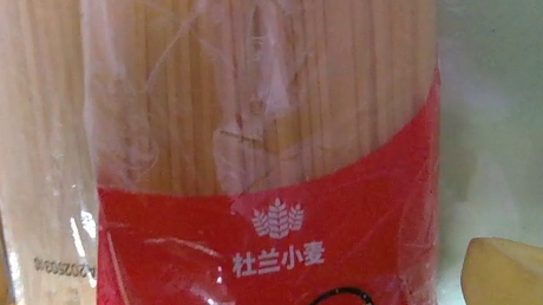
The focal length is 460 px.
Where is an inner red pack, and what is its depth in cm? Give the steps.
Pixel: (311, 274)
Edge pixels: (100, 226), (436, 226)
Apparent size = 436 - 100 = 336 px
True size: about 6.9 cm
Distance = focal length * true size / apparent size = 460 * 6.9 / 336 = 9.4 cm
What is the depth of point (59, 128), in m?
0.120
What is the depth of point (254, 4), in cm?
8.3
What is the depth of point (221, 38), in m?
0.084
